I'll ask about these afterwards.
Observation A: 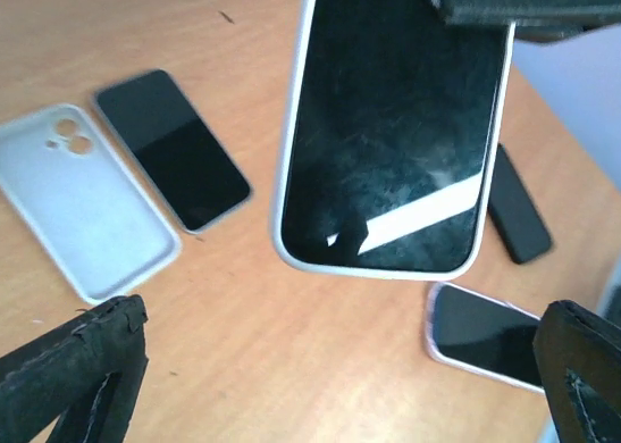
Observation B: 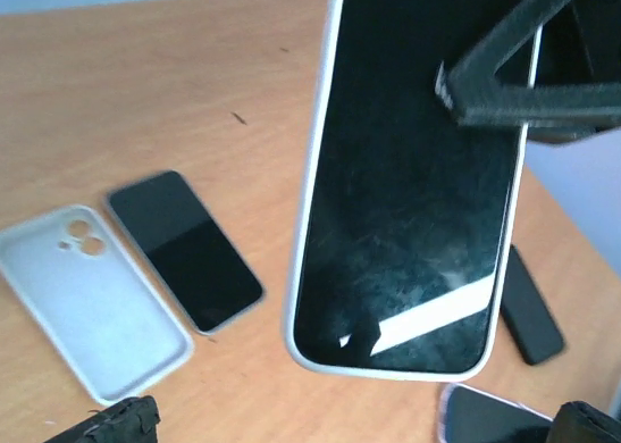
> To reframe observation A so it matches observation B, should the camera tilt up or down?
up
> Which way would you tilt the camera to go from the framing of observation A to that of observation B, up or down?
up
